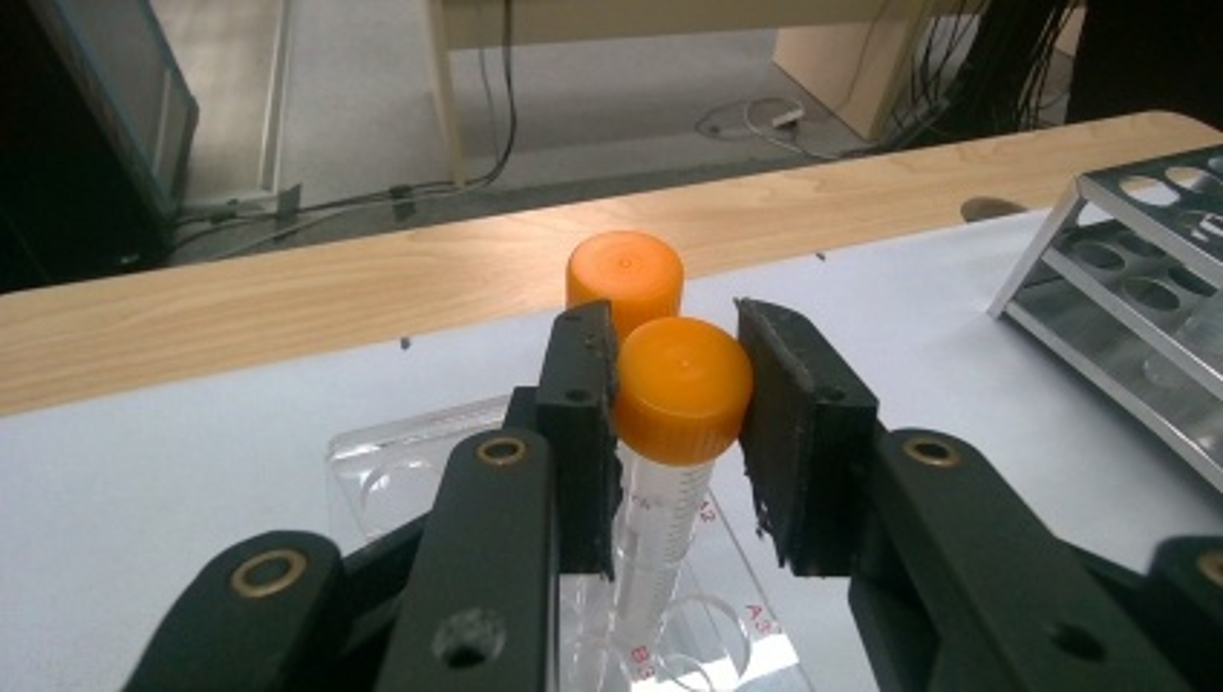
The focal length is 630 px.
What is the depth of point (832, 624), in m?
0.187
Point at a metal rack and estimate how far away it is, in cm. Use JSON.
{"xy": [1114, 275], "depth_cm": 23.8}
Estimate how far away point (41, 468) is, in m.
0.210
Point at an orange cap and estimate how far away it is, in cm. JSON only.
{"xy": [685, 367], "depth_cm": 8.2}
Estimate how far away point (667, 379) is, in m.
0.081
